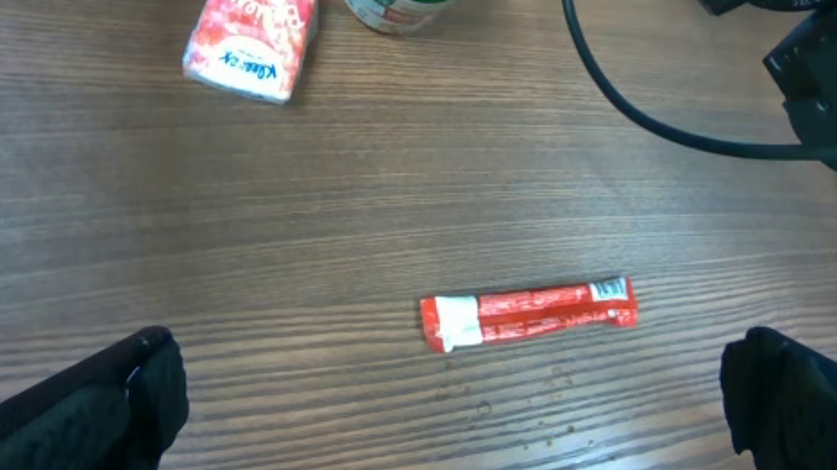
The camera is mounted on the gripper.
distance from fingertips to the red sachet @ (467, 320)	26.2 centimeters.
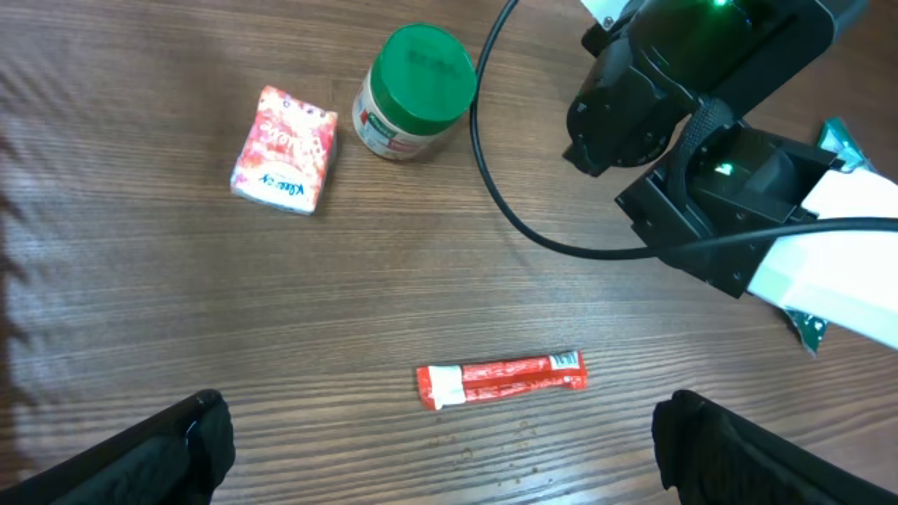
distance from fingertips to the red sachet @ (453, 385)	26.2 centimeters.
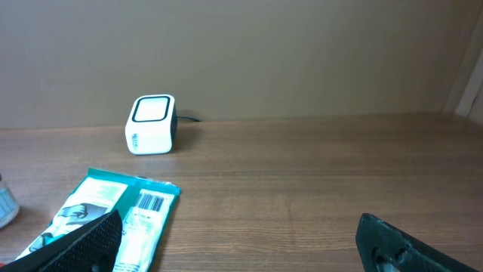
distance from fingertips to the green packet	31.8 centimeters.
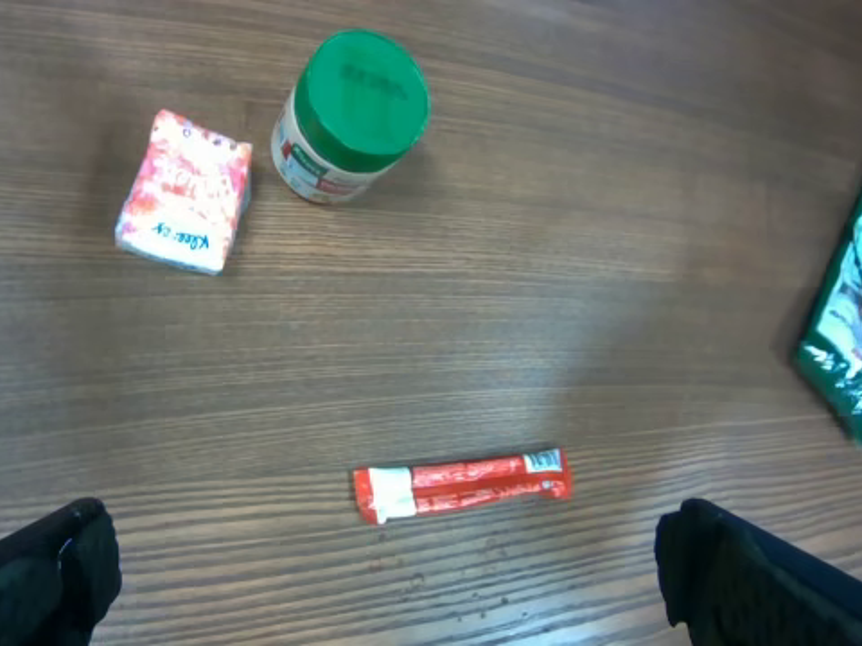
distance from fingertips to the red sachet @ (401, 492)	26.2 centimeters.
